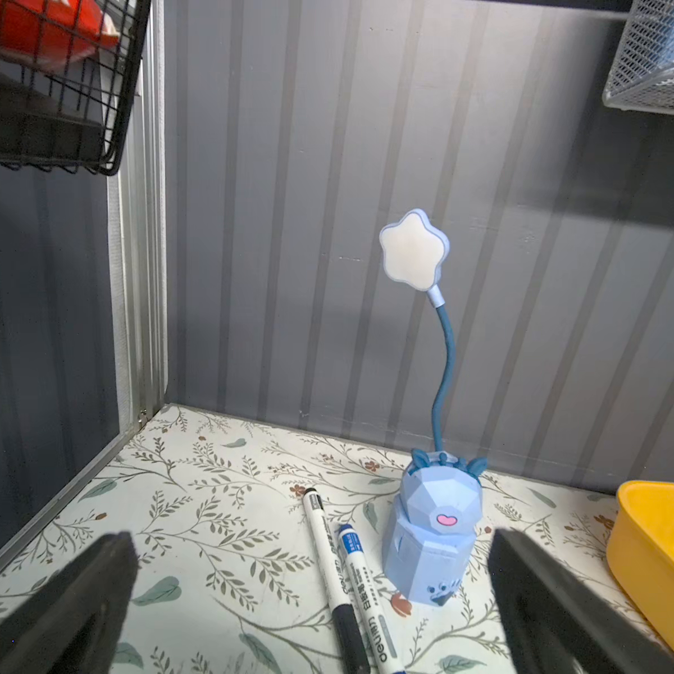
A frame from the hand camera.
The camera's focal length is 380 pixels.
Q: side-to-side offset of the blue-capped marker at (380, 642) from fingertips
Roughly is fine. Reply in plain English.
A: Looks like 46mm to the right.
Q: Along the tool's pointing axis, how far past the tip is the blue-capped marker at (380, 642)? Roughly is fine. Reply in plain English.
A: 67mm along the approach axis.
Q: Would you say the end effector should go up or down, in its camera view, to point directly at the blue-capped marker at (380, 642)? Reply in plain English.
A: Looks like down.
